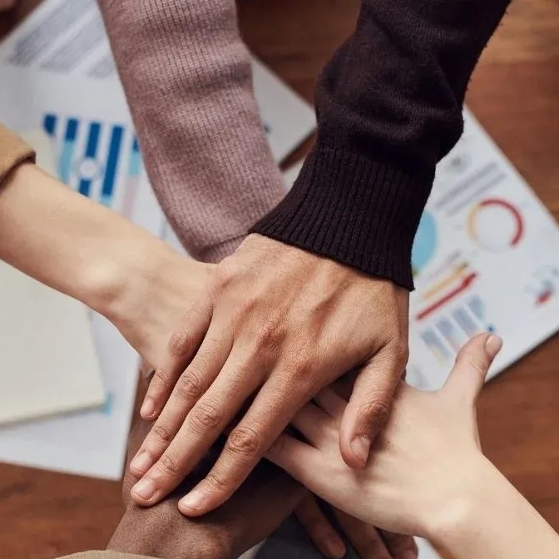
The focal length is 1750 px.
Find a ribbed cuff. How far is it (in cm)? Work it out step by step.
Pixel: (353, 214)
Edges: (279, 202), (416, 223)
Size in pixels = √((416 - 279)² + (223 - 202)²) = 139 px
Physical size ≈ 8.5 cm
Depth = focal length · physical size / size in pixels = 1750 · 8.5 / 139 = 107.0 cm
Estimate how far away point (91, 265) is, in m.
1.120
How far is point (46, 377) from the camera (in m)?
1.236
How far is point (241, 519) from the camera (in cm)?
106.6
